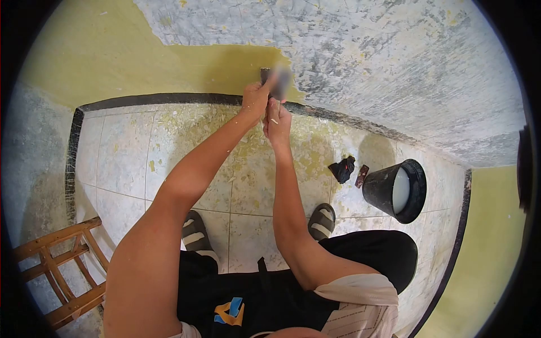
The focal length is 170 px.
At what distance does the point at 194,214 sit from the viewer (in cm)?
59.4

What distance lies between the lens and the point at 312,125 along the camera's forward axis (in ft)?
2.21

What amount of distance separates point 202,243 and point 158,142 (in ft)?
1.48

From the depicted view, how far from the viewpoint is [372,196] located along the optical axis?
1.940ft

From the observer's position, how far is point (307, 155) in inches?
26.33

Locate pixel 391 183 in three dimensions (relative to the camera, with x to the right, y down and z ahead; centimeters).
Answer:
(40.4, 4.5, 45.3)

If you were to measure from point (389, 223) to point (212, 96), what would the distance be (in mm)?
996

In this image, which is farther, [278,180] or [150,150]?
[150,150]

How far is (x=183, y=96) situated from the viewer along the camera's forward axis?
571 millimetres

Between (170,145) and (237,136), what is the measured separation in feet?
1.37

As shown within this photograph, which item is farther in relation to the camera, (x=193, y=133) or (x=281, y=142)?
(x=193, y=133)

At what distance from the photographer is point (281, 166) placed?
44.6 centimetres

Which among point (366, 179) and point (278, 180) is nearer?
point (278, 180)

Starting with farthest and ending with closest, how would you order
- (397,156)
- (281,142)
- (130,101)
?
(397,156)
(130,101)
(281,142)

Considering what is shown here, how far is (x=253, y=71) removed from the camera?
40.1 cm

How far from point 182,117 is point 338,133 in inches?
25.90

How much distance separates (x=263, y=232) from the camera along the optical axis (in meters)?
0.65

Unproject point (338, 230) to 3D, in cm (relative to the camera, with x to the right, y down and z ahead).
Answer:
(30.8, 26.3, 67.0)

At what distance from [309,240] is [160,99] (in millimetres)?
755

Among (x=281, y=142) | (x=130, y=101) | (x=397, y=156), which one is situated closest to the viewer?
(x=281, y=142)

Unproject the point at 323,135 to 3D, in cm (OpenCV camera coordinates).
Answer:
(23.3, -14.0, 67.7)

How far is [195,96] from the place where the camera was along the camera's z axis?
57.6cm

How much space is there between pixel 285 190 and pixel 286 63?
316 mm
